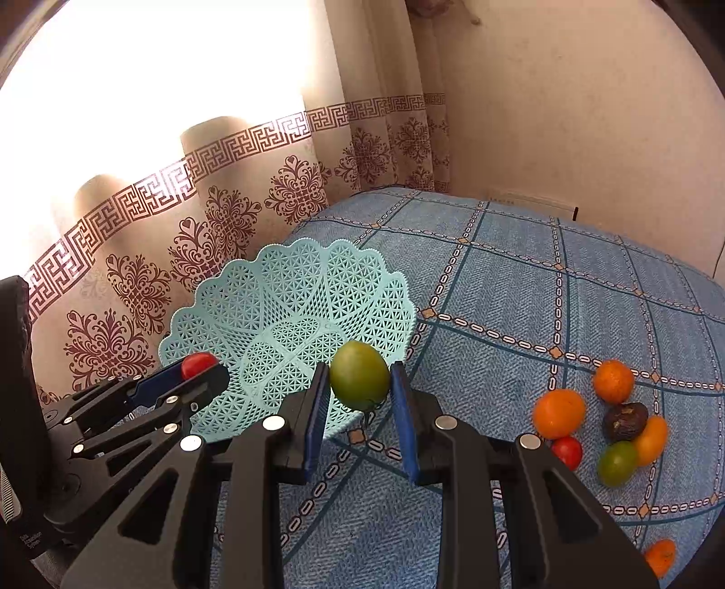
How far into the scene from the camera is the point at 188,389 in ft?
0.431

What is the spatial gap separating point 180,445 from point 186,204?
0.996ft

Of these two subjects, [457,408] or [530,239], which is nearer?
[457,408]

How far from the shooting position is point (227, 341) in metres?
0.257

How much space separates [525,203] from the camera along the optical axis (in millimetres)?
996

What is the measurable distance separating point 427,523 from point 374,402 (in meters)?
0.107

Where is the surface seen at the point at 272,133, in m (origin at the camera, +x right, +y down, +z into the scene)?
(-0.143, -0.270, 0.383)

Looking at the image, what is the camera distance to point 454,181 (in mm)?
1137

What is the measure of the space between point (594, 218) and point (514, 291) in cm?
107.3

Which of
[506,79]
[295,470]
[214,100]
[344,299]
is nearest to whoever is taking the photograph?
[295,470]

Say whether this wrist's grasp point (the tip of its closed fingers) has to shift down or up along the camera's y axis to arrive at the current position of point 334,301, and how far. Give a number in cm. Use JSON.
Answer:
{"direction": "up", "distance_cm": 3.4}

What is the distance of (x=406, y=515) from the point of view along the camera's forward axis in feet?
0.452

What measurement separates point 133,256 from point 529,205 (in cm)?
129.8

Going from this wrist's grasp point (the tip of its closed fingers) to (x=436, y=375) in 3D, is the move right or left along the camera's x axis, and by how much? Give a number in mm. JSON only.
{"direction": "right", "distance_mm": 60}

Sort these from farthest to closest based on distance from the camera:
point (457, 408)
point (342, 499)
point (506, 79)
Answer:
point (506, 79), point (457, 408), point (342, 499)

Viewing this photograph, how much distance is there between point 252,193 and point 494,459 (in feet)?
1.673

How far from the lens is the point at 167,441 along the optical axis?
0.270ft

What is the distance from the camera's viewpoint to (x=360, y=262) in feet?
0.866

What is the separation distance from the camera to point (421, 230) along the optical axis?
0.363 metres

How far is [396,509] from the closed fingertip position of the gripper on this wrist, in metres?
0.102

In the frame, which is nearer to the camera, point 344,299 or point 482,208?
point 344,299

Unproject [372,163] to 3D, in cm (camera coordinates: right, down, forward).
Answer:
(3.1, -33.4, 63.1)

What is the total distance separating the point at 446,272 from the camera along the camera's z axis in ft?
0.965

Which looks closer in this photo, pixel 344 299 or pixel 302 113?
pixel 344 299

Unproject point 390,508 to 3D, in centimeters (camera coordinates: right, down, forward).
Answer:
(2.0, 13.5, 14.3)

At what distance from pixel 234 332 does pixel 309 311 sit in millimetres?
82

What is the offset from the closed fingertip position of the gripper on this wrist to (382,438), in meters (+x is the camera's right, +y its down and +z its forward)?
(0.015, 0.062, 0.052)
